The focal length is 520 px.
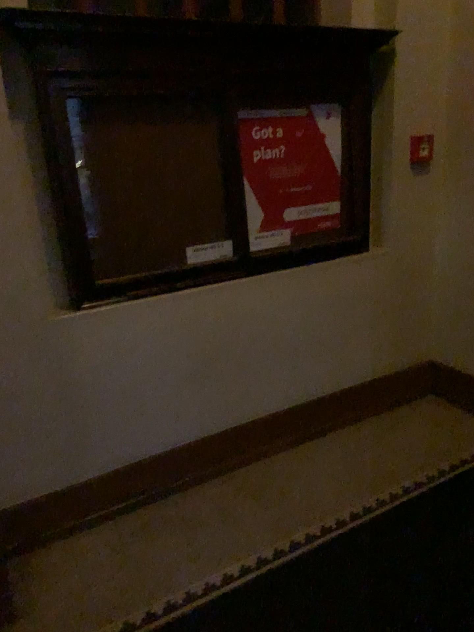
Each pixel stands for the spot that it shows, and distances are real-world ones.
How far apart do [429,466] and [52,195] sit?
2.15m

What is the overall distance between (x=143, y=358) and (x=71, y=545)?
32.9 inches

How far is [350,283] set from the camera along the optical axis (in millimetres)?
2844

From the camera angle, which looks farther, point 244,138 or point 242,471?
point 242,471

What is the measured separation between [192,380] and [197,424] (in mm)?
234

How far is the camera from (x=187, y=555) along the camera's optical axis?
6.93 feet

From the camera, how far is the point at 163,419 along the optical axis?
7.99ft

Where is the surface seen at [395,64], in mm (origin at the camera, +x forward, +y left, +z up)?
(2646, -804, 1238)

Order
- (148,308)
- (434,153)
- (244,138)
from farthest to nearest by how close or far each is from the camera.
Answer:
(434,153) > (244,138) > (148,308)

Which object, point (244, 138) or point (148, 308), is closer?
point (148, 308)

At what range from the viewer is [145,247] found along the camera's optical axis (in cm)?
233

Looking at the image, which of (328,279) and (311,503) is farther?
(328,279)

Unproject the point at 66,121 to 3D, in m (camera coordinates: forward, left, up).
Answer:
(2.01, 0.65, 0.72)

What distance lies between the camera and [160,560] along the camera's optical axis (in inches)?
82.5

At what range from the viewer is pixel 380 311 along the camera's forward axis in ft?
9.86

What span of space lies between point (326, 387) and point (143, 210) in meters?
1.40

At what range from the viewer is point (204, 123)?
234cm

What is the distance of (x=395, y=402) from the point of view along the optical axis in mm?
3184

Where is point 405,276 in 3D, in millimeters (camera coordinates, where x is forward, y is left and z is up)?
(3053, -985, 190)

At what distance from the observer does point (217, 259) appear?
2445 millimetres

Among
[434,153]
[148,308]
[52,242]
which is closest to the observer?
[52,242]

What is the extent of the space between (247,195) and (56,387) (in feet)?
4.01

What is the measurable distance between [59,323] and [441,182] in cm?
223
